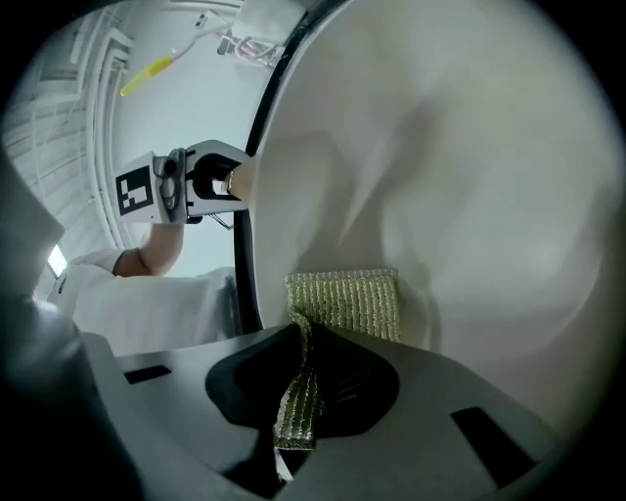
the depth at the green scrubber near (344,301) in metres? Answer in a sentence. In camera coordinates, the green scrubber near (344,301) has a depth of 0.111m.
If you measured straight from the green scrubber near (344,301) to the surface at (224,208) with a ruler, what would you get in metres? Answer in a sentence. The segment joining the green scrubber near (344,301) and the surface at (224,208) has a length of 0.178m.
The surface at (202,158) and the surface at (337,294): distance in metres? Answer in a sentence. The distance of the surface at (202,158) from the surface at (337,294) is about 0.229m.
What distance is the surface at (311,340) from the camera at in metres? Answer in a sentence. The range from the camera to the surface at (311,340) is 0.100m.
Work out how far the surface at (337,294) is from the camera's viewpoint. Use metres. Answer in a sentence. From the viewpoint of this photo, the surface at (337,294) is 0.113m away.
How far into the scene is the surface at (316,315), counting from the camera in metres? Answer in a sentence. The surface at (316,315) appears at a camera distance of 0.110m.
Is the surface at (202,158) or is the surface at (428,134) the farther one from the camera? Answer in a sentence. From the camera's viewpoint, the farther of the surface at (202,158) and the surface at (428,134) is the surface at (202,158).
